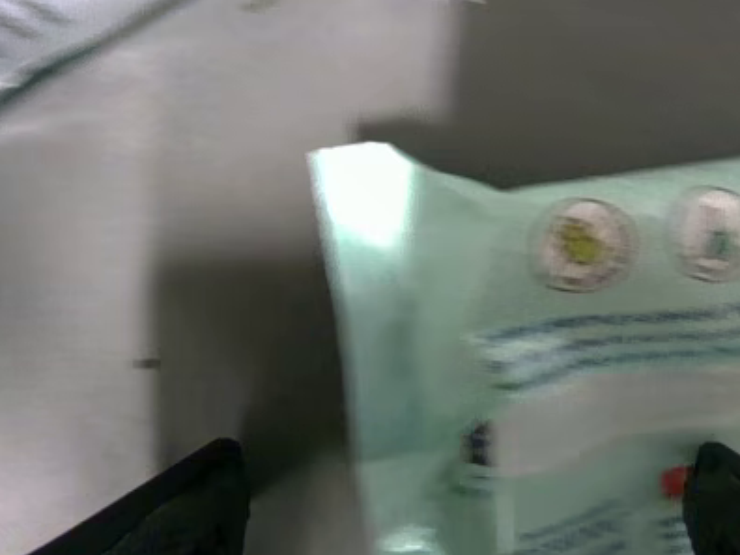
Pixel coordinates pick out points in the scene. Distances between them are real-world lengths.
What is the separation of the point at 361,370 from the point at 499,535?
3.4 cm

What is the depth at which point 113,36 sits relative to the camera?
93mm

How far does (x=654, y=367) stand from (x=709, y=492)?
0.020 metres

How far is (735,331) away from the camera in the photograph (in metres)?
0.092

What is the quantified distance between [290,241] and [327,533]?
0.160 feet

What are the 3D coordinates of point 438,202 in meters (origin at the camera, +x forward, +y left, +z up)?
(0.089, -0.010, 0.011)

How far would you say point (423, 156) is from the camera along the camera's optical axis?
0.315 feet

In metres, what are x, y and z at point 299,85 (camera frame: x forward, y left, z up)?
(0.094, 0.010, 0.029)

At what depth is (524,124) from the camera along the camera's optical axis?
96 mm

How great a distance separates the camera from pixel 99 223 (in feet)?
0.313

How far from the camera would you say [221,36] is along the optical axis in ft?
0.305

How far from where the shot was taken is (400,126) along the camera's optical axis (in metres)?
0.095

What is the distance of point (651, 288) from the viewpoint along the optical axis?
89mm

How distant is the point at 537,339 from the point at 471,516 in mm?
30

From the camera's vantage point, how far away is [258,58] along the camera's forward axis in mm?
94

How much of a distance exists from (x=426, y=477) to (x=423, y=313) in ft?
0.087

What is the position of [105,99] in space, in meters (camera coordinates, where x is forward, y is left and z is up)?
(0.094, 0.038, 0.026)

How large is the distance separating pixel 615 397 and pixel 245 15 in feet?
0.268
